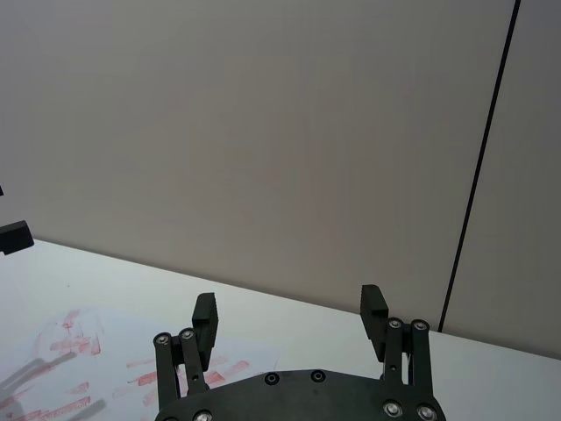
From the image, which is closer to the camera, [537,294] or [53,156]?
[537,294]

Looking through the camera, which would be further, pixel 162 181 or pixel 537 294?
pixel 162 181

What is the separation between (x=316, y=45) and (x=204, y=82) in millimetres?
139

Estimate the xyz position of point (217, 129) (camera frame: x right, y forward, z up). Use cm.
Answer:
(-7.6, 42.4, 10.0)

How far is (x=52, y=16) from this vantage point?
1.462ft

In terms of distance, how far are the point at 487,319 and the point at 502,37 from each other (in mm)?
297

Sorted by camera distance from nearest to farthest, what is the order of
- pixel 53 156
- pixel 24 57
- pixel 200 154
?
pixel 200 154
pixel 24 57
pixel 53 156

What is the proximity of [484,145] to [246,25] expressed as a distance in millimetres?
270

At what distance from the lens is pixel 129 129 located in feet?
1.55

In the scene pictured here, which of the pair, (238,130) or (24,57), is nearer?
(238,130)

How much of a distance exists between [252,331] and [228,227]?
0.465 ft

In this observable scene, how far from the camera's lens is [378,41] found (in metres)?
0.33

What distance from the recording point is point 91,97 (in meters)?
0.47

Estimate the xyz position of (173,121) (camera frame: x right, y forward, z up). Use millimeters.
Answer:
(-135, 442, 115)

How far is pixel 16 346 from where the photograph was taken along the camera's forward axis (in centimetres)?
39.3

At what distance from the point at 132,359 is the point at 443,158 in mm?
395

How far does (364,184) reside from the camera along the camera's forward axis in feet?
1.27

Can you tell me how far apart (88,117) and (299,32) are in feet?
1.07

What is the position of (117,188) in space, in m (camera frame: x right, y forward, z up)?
(-0.247, 0.522, 0.034)

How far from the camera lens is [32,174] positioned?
1.900 ft

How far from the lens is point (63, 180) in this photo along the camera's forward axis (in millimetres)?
558

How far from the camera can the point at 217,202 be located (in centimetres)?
46.6

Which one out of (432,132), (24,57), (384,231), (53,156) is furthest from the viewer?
(53,156)
